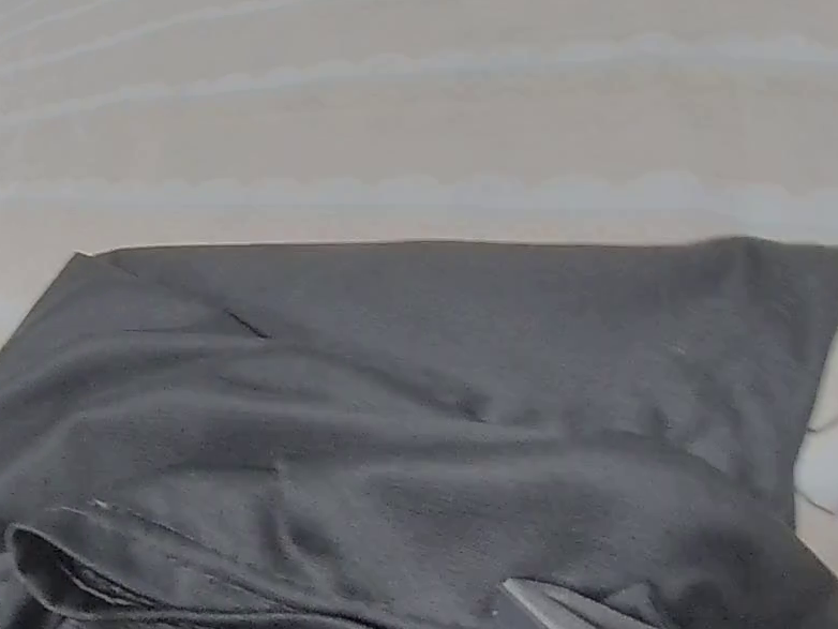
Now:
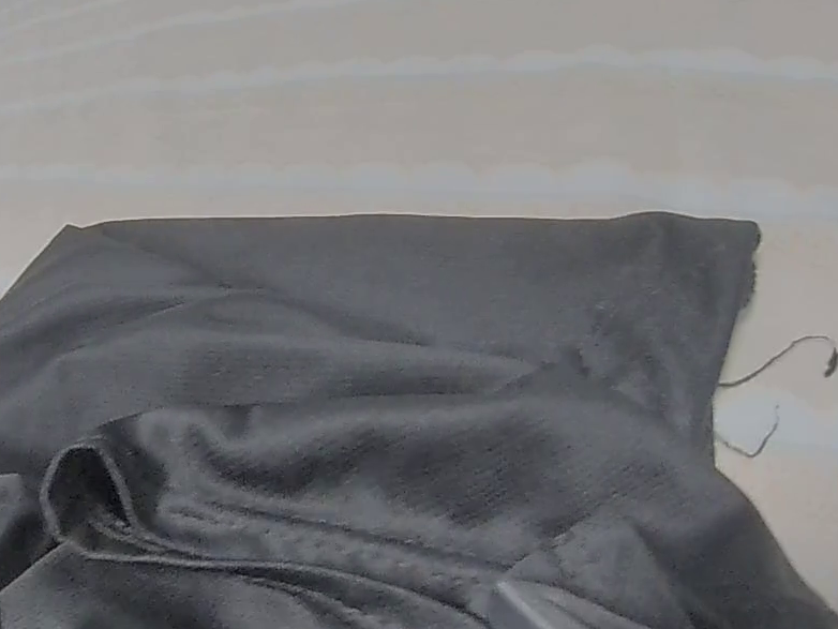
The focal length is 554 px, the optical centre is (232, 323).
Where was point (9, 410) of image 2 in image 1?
[20, 477]
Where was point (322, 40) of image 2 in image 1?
[340, 34]
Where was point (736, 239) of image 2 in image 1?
[827, 269]
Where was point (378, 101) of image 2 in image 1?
[409, 103]
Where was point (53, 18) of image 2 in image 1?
[53, 21]
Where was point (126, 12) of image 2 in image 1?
[129, 11]
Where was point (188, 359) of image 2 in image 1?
[214, 424]
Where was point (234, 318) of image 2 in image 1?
[264, 373]
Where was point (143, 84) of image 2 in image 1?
[149, 90]
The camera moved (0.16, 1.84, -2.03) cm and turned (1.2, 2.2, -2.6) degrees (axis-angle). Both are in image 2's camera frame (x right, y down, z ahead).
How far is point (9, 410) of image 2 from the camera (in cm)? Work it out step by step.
In image 1: (20, 477)
Lens distortion: too large to triangulate
Estimated depth ≈ 17.8 cm
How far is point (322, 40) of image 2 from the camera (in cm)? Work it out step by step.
In image 1: (340, 34)
Lens distortion: too large to triangulate
Estimated depth ≈ 28.5 cm
